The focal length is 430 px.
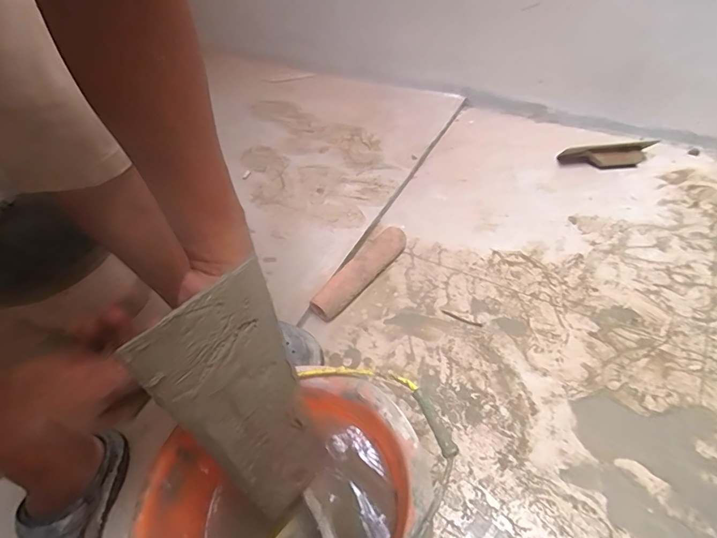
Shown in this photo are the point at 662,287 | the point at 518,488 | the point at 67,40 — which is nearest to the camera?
the point at 67,40

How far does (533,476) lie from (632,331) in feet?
0.985

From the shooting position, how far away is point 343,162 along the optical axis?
100.5 cm

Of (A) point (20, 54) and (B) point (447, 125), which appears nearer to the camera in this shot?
(A) point (20, 54)

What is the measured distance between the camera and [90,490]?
0.552 meters

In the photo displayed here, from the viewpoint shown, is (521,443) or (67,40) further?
(521,443)

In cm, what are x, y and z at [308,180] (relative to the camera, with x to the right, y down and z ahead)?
(-11.5, -20.3, 98.7)

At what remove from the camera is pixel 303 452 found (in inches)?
17.95

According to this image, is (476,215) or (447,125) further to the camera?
(447,125)

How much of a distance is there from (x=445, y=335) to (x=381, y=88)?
0.756 metres

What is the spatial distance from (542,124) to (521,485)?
831 mm

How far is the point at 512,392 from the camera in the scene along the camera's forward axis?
655 millimetres

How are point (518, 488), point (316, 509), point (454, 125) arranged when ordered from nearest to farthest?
1. point (316, 509)
2. point (518, 488)
3. point (454, 125)

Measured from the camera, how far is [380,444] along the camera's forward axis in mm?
499

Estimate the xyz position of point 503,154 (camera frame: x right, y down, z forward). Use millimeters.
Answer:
(336, -267, 1000)

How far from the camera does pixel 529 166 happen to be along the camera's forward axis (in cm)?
96.3

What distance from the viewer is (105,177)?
47.9cm

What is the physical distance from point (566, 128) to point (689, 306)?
0.500 meters

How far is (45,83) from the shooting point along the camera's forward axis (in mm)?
390

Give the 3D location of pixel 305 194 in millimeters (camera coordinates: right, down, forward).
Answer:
(-117, -166, 957)

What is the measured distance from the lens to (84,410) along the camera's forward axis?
0.317m

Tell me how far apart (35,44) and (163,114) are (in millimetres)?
179

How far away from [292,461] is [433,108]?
36.52 inches
